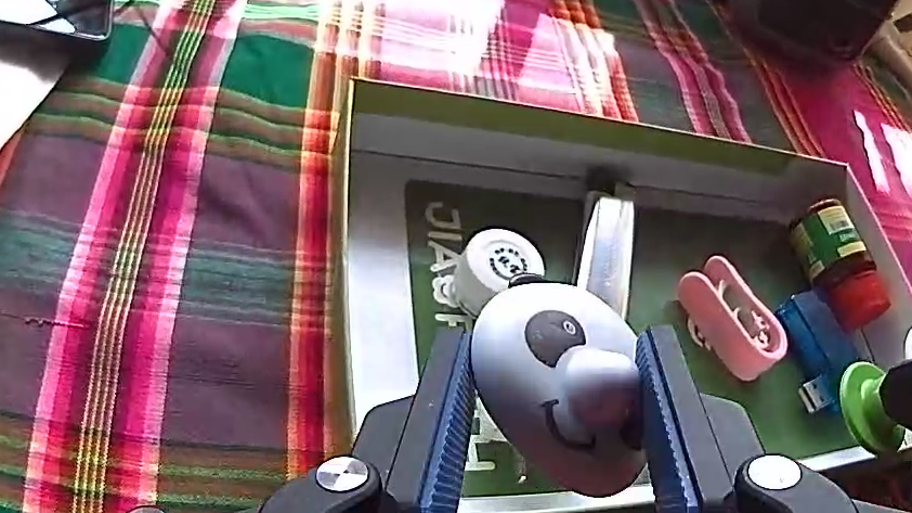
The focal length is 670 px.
If a radar at the camera scanned the scene, which of the pink clip or the white egg-shaped panda toy would give the shorter echo delay? -> the white egg-shaped panda toy
A vertical partition drawn in the image halfway between the white egg-shaped panda toy and the pink clip splits the picture in two. Which part holds the pink clip: left or right? -> right
If a vertical line swept across the image from right to left, which would it hit last: the pink clip or the white egg-shaped panda toy? -> the white egg-shaped panda toy
